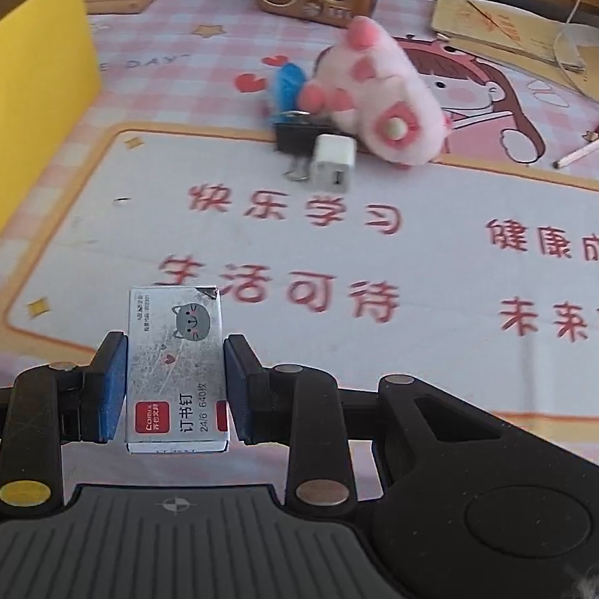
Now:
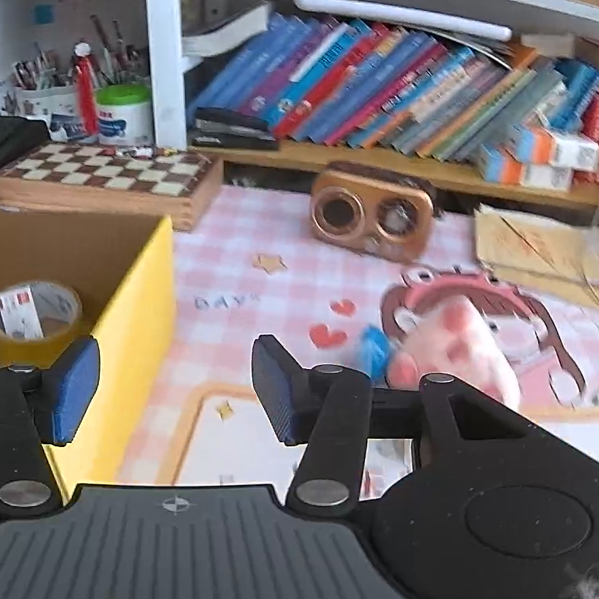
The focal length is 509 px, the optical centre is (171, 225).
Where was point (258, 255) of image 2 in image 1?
[199, 25]
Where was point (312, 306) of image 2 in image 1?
[242, 60]
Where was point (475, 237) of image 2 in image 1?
[433, 12]
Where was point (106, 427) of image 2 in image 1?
out of view
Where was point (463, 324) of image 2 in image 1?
[368, 42]
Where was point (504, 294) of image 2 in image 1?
[458, 60]
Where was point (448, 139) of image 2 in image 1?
out of view
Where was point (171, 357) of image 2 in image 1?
[94, 106]
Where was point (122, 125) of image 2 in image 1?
out of view
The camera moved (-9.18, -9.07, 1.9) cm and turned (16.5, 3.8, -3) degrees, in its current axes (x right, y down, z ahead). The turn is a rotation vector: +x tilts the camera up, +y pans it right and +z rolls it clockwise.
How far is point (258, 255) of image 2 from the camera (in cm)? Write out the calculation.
Match in image 1: (199, 25)
Lens distortion: too large to triangulate
Estimated depth ≈ 54.3 cm
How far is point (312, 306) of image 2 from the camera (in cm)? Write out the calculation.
Match in image 1: (242, 60)
Lens distortion: too large to triangulate
Estimated depth ≈ 46.0 cm
